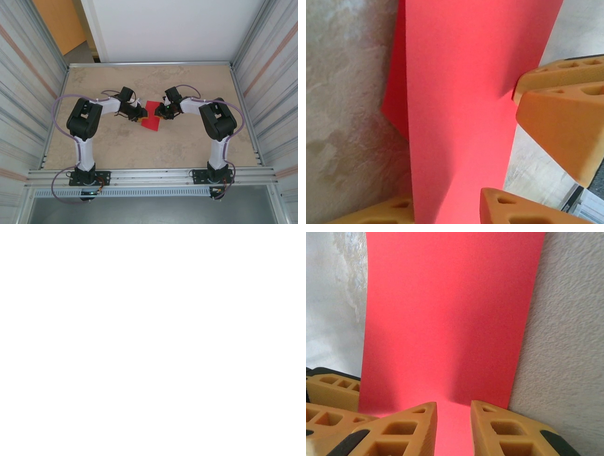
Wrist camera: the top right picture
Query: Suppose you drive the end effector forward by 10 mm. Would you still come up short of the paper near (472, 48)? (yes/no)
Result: Yes.
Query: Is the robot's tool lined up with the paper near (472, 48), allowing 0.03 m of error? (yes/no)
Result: No.
